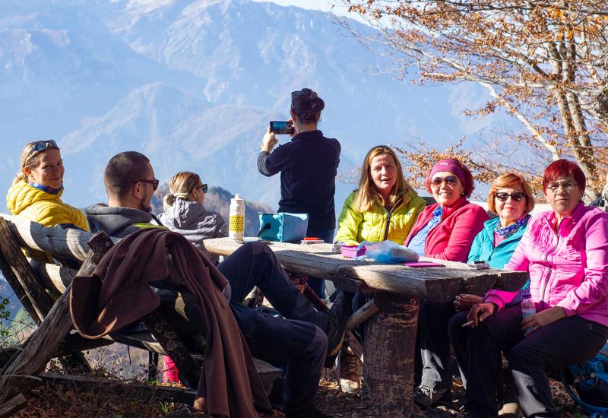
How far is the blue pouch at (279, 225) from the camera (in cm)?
486.3
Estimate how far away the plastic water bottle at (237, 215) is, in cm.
466.0
